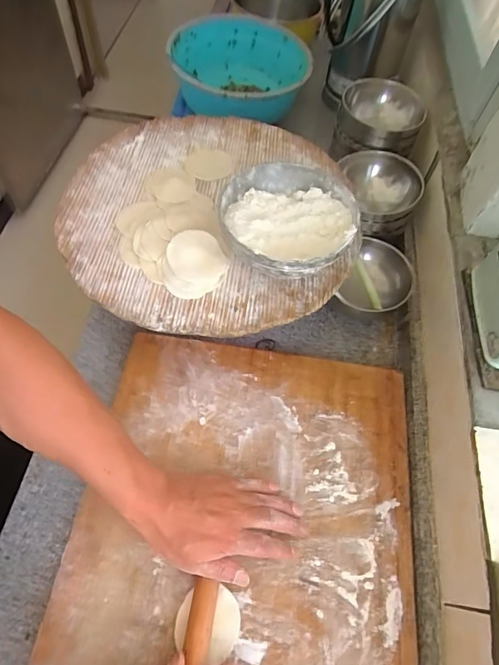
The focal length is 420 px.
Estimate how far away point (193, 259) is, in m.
0.53
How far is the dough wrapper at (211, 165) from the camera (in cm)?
65.6
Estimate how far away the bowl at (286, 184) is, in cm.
54.6
